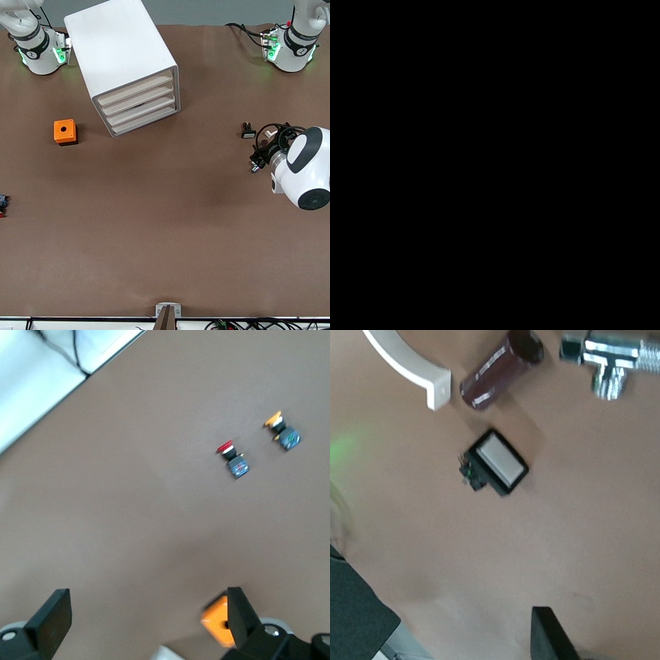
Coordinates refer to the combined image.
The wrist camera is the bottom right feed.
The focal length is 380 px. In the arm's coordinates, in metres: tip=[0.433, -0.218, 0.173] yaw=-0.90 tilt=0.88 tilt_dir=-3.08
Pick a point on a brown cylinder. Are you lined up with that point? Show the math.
Brown cylinder: pixel (501, 367)
Going straight down, the gripper lands at: (570, 422)
Error right in the picture ~ -0.045 m
Error up in the picture ~ 0.042 m
Picture right, in the arm's axes = (cos(yaw), sin(yaw)) = (cos(-0.90), sin(-0.90)) = (0.622, -0.783)
Picture up, in the arm's axes = (-sin(yaw), cos(yaw)) = (0.783, 0.622)
Move = error right * picture right + error up * picture up = -0.045 * (0.622, -0.783) + 0.042 * (0.783, 0.622) = (0.005, 0.061) m
Target = tip + move = (0.433, -0.218) + (0.005, 0.061) = (0.438, -0.157) m
Distance to move = sqrt(0.005**2 + 0.061**2) = 0.061 m
Lined up (within 0.02 m)? 0.061 >= 0.02, so no
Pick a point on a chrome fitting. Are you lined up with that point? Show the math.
Chrome fitting: pixel (614, 352)
Going straight down, the gripper lands at: (570, 422)
Error right in the picture ~ 0.019 m
Error up in the picture ~ 0.066 m
Picture right, in the arm's axes = (cos(yaw), sin(yaw)) = (cos(-0.90), sin(-0.90)) = (0.622, -0.783)
Picture up, in the arm's axes = (-sin(yaw), cos(yaw)) = (0.783, 0.622)
Move = error right * picture right + error up * picture up = 0.019 * (0.622, -0.783) + 0.066 * (0.783, 0.622) = (0.063, 0.026) m
Target = tip + move = (0.433, -0.218) + (0.063, 0.026) = (0.496, -0.192) m
Distance to move = sqrt(0.063**2 + 0.026**2) = 0.068 m
Lined up (within 0.02 m)? 0.068 >= 0.02, so no
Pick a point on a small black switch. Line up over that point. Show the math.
Small black switch: pixel (494, 465)
Going straight down, the gripper lands at: (570, 422)
Error right in the picture ~ -0.045 m
Error up in the picture ~ -0.045 m
Picture right, in the arm's axes = (cos(yaw), sin(yaw)) = (cos(-0.90), sin(-0.90)) = (0.622, -0.783)
Picture up, in the arm's axes = (-sin(yaw), cos(yaw)) = (0.783, 0.622)
Move = error right * picture right + error up * picture up = -0.045 * (0.622, -0.783) + (-0.045) * (0.783, 0.622) = (-0.063, 0.007) m
Target = tip + move = (0.433, -0.218) + (-0.063, 0.007) = (0.370, -0.211) m
Distance to move = sqrt((-0.063)**2 + 0.007**2) = 0.063 m
Lined up already (within 0.02 m)? 0.063 >= 0.02, so no
